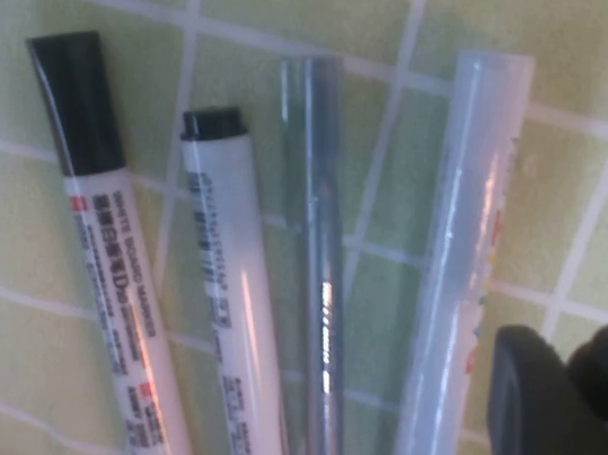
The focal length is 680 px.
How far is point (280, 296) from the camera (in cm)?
17.5
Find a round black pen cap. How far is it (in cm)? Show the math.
Pixel: (69, 67)
Opposite edges: (62, 34), (91, 174)
Span in pixels = √((91 - 62)² + (174 - 34)²) = 143 px
True span ≈ 3.2 cm
Depth = focal length × true span / span in pixels = 680 × 3.2 / 143 = 15.2 cm
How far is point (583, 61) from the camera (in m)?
0.14
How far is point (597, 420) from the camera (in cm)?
8.0
